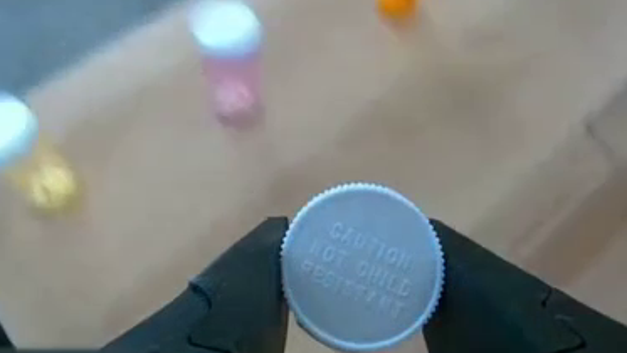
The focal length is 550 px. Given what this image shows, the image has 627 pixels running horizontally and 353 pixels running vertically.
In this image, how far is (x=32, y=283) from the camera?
23.4 centimetres

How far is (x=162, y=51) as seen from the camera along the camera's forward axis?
0.937ft

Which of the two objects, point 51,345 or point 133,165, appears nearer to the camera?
point 51,345

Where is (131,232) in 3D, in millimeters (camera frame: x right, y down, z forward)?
(-81, 25, 245)

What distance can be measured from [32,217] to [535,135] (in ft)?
0.80

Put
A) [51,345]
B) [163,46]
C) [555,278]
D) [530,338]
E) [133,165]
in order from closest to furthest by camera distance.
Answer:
1. [530,338]
2. [51,345]
3. [133,165]
4. [163,46]
5. [555,278]

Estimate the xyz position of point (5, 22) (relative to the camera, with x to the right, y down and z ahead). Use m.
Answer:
(-0.847, -0.423, 1.465)

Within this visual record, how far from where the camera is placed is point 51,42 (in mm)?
1445

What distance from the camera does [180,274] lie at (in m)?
0.24

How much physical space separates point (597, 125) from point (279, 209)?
1.068 ft

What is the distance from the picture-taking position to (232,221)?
0.25 metres

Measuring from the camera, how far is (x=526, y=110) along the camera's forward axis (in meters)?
0.28

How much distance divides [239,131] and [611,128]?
33.7cm

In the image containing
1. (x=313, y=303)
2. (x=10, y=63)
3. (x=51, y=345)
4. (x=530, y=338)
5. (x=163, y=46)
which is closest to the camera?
(x=530, y=338)

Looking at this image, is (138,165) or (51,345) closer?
(51,345)

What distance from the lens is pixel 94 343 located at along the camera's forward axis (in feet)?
0.74

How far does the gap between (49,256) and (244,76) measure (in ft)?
0.38

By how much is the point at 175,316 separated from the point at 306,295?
1.17 inches

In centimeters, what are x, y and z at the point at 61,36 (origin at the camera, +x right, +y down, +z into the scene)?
(-68.7, -38.2, 145.7)

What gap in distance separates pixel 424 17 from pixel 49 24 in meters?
1.45

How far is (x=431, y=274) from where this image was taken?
9.1 cm

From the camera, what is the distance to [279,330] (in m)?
0.09

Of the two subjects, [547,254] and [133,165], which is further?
[547,254]
